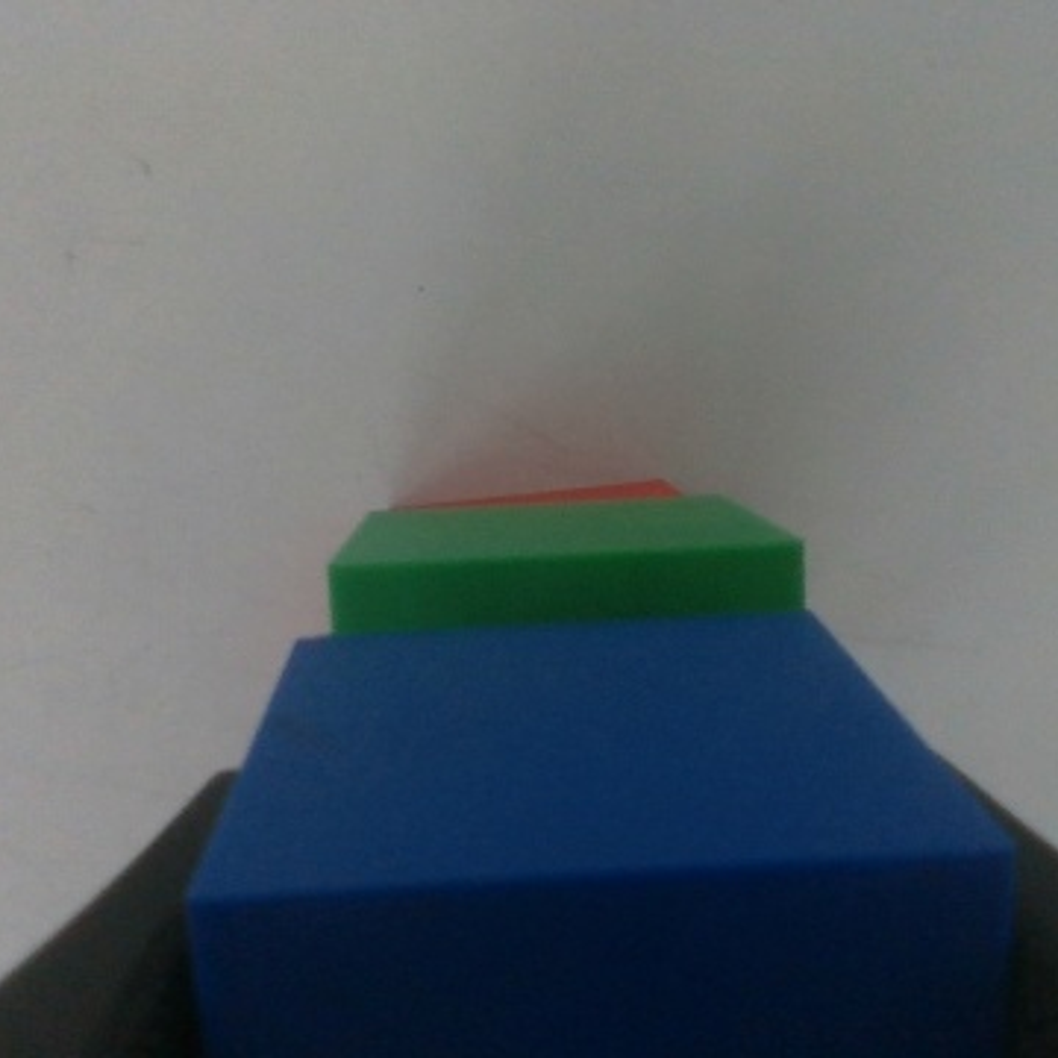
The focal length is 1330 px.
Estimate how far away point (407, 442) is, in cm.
23.8
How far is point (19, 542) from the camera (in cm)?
23.7
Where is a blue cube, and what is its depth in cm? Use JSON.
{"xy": [601, 839], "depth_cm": 9.3}
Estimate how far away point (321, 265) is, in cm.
23.4
